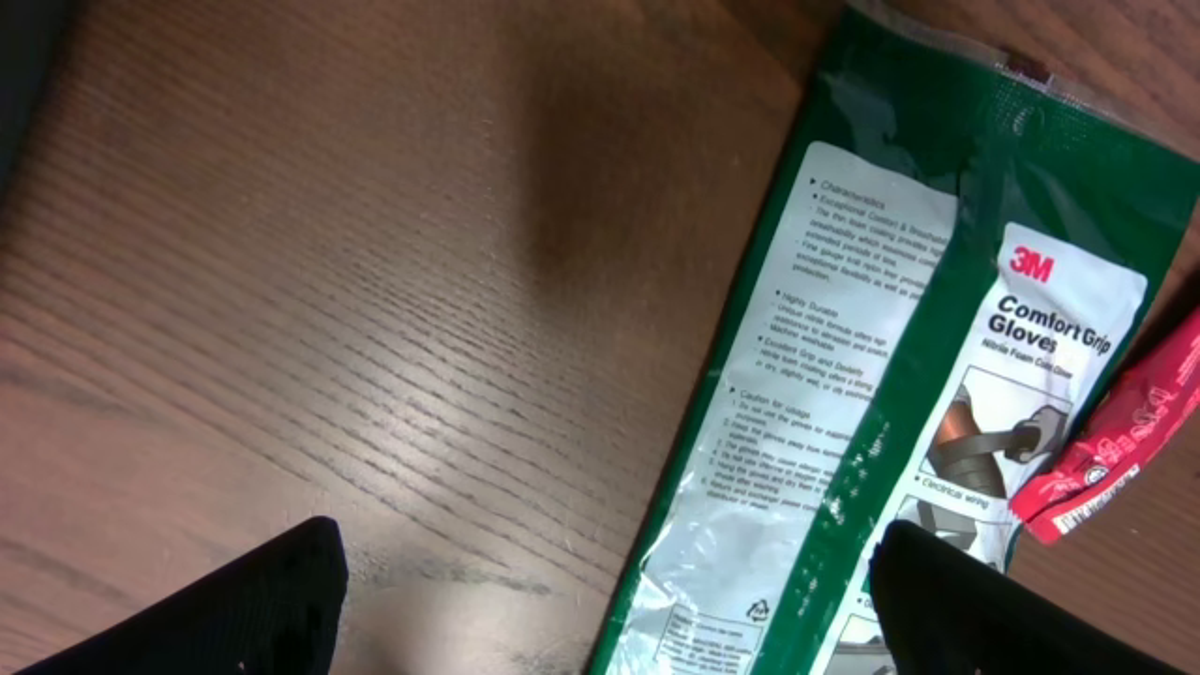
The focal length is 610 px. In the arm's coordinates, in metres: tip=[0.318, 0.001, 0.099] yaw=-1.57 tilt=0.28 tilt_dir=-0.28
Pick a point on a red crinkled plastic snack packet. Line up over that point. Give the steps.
Red crinkled plastic snack packet: at (1144, 411)
Spot straight below the gripper: (575, 378)
Error right in the image: about 0.190 m
Error up in the image: about -0.008 m
Image right, in the arm's axes = (cos(yaw), sin(yaw)) = (cos(-1.57), sin(-1.57)) = (0.001, -1.000)
Image up, in the arm's axes = (-sin(yaw), cos(yaw)) = (1.000, 0.001)
Move = error right * image right + error up * image up = 0.190 * (0.001, -1.000) + (-0.008) * (1.000, 0.001) = (-0.008, -0.190) m
New position = tip + move = (0.318, 0.001) + (-0.008, -0.190) = (0.310, -0.189) m
Length of the move = sqrt((-0.008)^2 + (-0.190)^2) = 0.190 m
Lined up already (within 0.02 m)? 0.190 >= 0.02, so no
